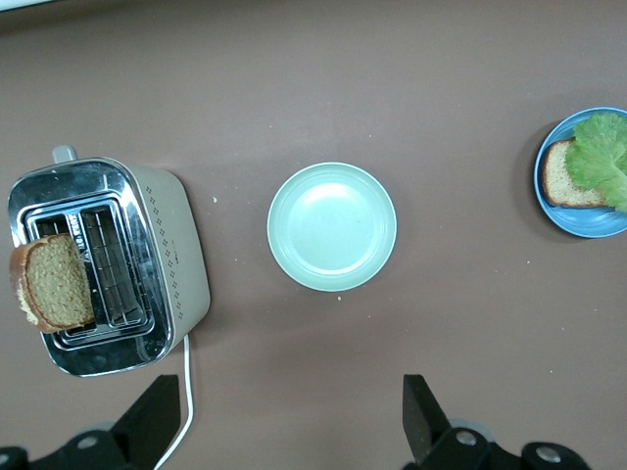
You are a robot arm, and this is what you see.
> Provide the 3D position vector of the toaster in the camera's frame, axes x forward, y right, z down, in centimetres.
46.4, -18.4, 0.9
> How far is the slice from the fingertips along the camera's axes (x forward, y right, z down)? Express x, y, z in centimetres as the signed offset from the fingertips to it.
24.6, -27.6, -1.8
